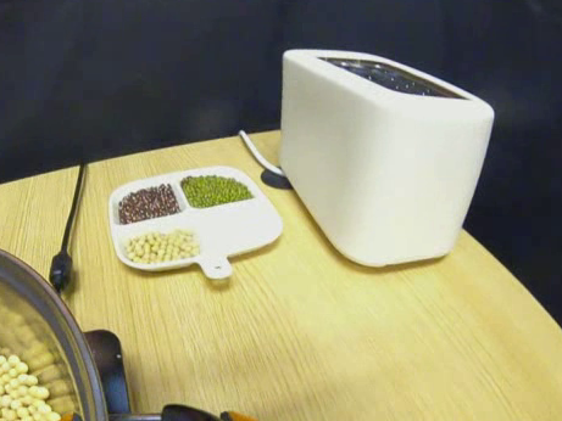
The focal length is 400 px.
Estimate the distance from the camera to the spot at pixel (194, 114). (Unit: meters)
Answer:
0.610 m.
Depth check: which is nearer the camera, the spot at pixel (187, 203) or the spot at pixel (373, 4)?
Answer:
The spot at pixel (187, 203).
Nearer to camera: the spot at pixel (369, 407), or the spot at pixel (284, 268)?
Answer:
The spot at pixel (369, 407).
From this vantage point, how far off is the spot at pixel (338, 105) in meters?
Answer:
0.298 m.
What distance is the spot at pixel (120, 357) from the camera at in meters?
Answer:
0.186 m.
